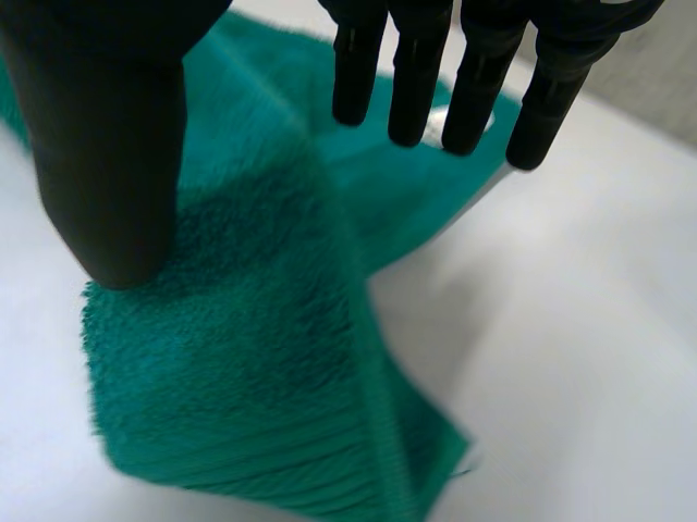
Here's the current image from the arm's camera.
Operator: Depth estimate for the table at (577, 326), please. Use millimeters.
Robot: 219 mm, roughly.
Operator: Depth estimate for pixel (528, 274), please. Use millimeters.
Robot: 238 mm, roughly.
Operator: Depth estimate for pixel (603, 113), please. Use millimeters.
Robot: 505 mm, roughly.
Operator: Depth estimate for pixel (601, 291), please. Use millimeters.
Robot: 245 mm, roughly.
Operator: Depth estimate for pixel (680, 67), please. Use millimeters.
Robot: 472 mm, roughly.
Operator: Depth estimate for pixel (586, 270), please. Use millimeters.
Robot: 255 mm, roughly.
